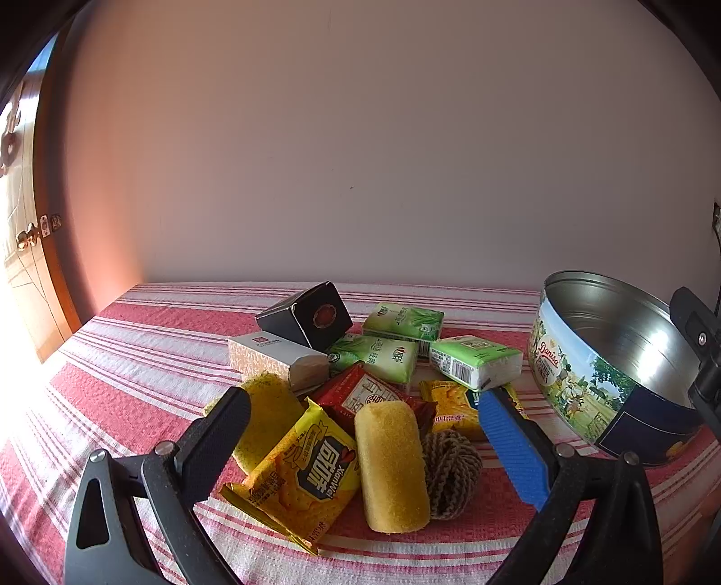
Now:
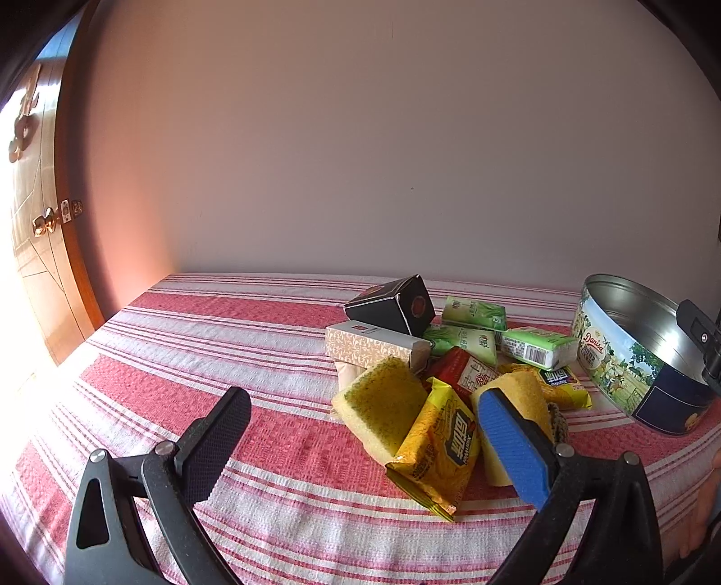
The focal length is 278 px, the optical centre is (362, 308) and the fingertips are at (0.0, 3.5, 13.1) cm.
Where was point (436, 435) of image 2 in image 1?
[285, 463]
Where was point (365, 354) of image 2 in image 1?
[256, 367]
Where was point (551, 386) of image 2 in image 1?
[472, 411]
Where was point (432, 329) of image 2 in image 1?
[344, 339]
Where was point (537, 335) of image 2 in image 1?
[468, 347]
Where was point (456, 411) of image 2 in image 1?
[323, 438]
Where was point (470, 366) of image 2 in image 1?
[361, 386]
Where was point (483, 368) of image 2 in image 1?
[379, 389]
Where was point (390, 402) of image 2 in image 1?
[256, 421]
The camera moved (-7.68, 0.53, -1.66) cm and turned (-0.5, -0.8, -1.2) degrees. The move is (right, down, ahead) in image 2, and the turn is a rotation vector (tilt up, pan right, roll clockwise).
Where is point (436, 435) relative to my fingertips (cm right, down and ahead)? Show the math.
Match in image 1: (285, 463)
Lens distortion: too large to triangulate
Estimated depth ≈ 12.6 cm
Right of the camera ≈ 3.7 cm
Down from the camera ≈ 6.4 cm
From the fingertips = (right, down, depth) - fingertips = (3.7, 6.4, 12.6) - (0.0, 3.5, 13.1) = (3.7, 2.9, -0.5) cm
Would closing now pinch that exact spot? no
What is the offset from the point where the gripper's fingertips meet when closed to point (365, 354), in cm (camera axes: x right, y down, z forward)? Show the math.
Match in image 1: (256, 367)
Lens distortion: small
Without the rotation = (256, 367) rotated by (0.5, 0.8, 1.2) degrees = (259, 362)
Parallax in x = 259 - 365 = -106 px
Pixels from centre = 259 - 362 = -103 px
Depth = (focal length × move right - pixels from centre × move ahead) / parallax = (278 × (-7.68) - (-103) × (-1.66)) / (-106) = (-2135.04 - 170.98) / (-106) = -2306.02 / (-106) = 21.8 cm
Right of the camera = (x - centre x) × depth / focal length = (365 - 362) × 21.8 / 278 = 0.2 cm
Down from the camera = (y - centre y) × depth / focal length = (354 - 308) × 21.8 / 278 = 3.6 cm
From the fingertips = (right, down, depth) - fingertips = (0.2, 3.6, 21.8) - (0.0, 3.5, 13.1) = (0.2, 0.1, 8.7) cm
Would closing now pinch that exact spot? no
